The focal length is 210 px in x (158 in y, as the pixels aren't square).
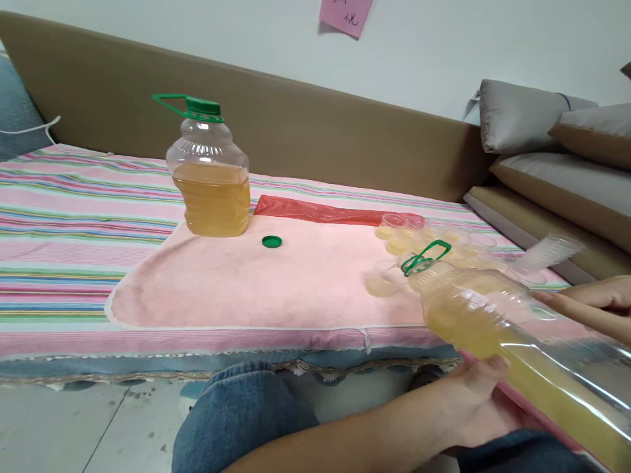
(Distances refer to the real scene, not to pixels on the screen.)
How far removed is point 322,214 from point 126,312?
1.467 ft

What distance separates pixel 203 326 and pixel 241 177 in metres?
0.309

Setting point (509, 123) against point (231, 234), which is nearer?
point (231, 234)

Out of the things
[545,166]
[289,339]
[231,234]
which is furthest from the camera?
[545,166]

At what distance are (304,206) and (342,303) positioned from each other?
1.201ft

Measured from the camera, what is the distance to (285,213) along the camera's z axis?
555 mm

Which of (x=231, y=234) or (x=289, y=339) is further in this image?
(x=231, y=234)

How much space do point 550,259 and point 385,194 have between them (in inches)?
21.33

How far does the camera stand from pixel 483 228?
0.709 metres

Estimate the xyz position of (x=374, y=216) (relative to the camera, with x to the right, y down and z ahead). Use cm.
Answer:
(17.1, -7.8, 60.2)

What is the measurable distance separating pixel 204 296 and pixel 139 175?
52.1 cm

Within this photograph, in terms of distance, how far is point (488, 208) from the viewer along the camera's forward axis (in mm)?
750

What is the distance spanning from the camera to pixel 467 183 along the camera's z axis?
0.831m

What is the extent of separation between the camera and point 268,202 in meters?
0.572

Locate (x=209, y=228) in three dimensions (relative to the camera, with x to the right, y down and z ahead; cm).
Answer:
(-21.0, -2.1, 43.3)

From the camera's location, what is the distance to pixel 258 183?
64.0 cm

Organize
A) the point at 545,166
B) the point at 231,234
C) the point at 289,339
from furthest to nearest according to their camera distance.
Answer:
1. the point at 545,166
2. the point at 231,234
3. the point at 289,339

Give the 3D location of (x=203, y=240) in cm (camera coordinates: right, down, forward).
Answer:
(-22.1, 1.1, 43.0)

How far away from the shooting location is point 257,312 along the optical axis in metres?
0.319

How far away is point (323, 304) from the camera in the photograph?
0.351 meters

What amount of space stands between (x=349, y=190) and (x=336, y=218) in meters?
0.289

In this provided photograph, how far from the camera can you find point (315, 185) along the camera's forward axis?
2.447ft
